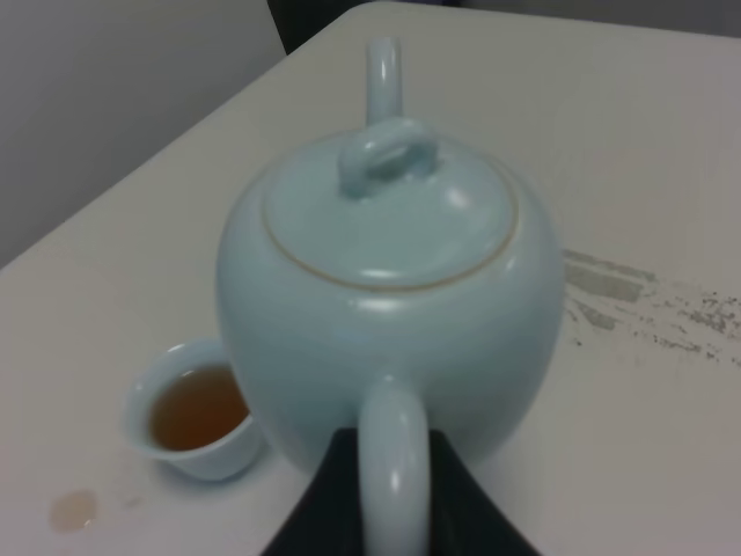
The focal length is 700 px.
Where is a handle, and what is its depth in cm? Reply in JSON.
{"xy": [394, 482], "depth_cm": 9.1}
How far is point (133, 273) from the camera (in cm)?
39.9
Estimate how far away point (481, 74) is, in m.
0.51
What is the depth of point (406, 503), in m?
0.09
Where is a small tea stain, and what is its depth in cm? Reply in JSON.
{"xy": [75, 509], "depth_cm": 28.8}
